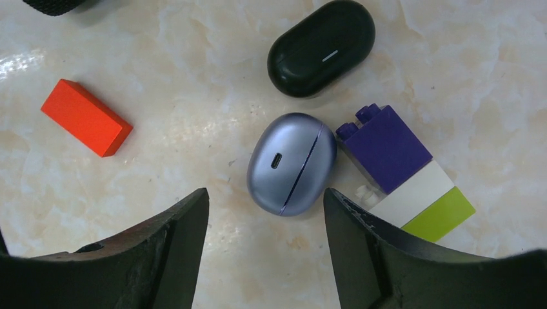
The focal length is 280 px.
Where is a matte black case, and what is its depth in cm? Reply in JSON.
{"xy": [325, 45], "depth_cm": 15.4}
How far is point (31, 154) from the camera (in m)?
0.194
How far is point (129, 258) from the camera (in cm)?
6.5
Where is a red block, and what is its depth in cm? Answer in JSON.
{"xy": [73, 106], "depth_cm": 17.6}
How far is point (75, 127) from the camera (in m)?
0.177
